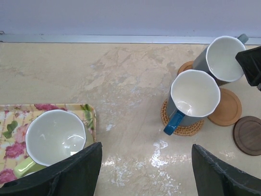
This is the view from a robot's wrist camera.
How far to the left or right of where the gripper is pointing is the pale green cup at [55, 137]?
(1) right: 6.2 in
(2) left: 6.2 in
(2)
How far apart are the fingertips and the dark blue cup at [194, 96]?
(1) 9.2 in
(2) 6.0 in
(1)
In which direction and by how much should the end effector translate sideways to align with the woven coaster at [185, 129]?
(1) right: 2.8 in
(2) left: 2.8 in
(1)
